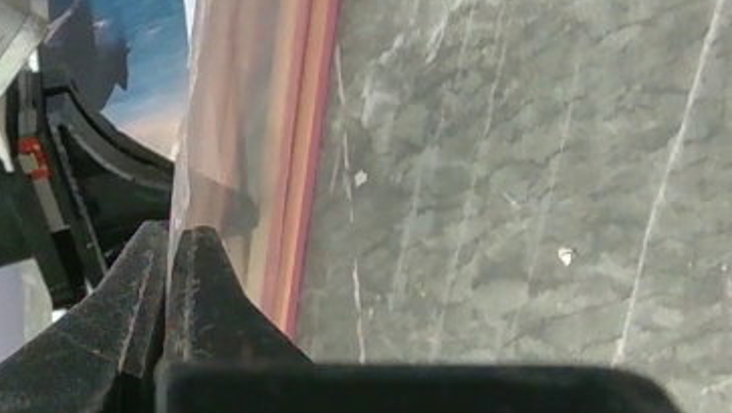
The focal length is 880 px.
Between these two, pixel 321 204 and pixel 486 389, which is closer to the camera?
pixel 486 389

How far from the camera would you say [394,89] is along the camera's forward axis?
384mm

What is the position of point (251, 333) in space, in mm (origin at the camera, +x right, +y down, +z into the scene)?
(-13, 14, 95)

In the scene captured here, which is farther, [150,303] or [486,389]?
[150,303]

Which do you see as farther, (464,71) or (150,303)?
(464,71)

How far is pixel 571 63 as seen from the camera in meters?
0.314

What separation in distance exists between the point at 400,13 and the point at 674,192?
0.458ft

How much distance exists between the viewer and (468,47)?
13.73 inches

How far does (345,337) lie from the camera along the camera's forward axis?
1.393 feet

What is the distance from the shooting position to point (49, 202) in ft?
1.174

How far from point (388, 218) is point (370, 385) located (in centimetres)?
36.0

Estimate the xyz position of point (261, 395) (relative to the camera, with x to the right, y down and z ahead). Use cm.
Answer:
(-0.4, 0.7, 3.4)

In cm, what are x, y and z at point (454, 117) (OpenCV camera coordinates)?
(3.4, -3.6, 35.7)

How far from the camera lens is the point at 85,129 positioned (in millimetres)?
364

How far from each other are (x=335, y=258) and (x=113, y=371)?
34.4cm

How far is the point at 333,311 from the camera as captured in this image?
43.0 cm

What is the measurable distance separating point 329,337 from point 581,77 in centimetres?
18.6

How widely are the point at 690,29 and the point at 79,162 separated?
0.784 ft

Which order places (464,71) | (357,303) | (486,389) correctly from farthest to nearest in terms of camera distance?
(357,303), (464,71), (486,389)

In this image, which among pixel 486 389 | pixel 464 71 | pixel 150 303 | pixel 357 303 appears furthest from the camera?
pixel 357 303

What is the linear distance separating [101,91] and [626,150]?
1.379 feet

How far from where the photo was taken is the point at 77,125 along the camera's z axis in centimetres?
36.1

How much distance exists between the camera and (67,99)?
0.361 meters
